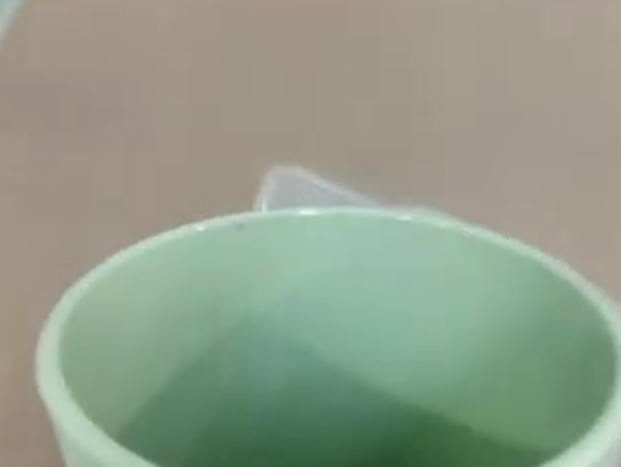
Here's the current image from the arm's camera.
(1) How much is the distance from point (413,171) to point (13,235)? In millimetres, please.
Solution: Estimated: 226 millimetres.
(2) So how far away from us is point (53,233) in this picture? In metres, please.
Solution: Estimated at 0.375 metres.
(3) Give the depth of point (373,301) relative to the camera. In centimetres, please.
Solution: That's 12.8 centimetres.
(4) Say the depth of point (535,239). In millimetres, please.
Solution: 416 millimetres or so.
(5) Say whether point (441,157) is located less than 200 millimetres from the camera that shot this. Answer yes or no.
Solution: no
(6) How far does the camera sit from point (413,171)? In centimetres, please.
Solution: 41.1 centimetres or so.
